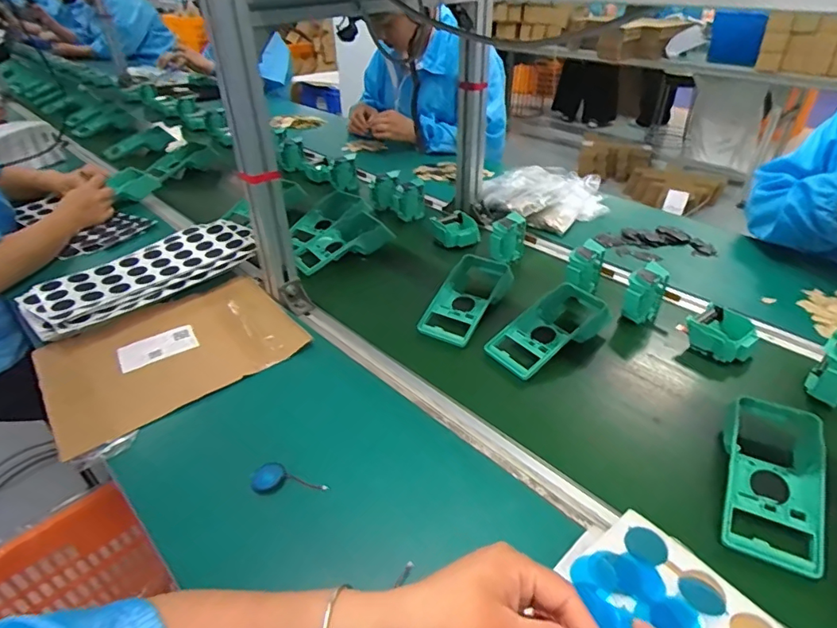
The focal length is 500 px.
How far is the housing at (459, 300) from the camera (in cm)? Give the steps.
Edge pixels: (494, 260), (440, 341)
Real size ≈ 15.1 cm
Apparent size = √((494 − 440)² + (341 − 260)²) = 97 px
Depth = focal length × real size / apparent size = 500 × 15.1 / 97 = 77.8 cm
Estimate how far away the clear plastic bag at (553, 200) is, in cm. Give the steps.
Edge pixels: (483, 186), (609, 211)
Real size ≈ 26.5 cm
Apparent size = √((609 − 483)² + (211 − 186)²) = 128 px
Depth = focal length × real size / apparent size = 500 × 26.5 / 128 = 103.5 cm
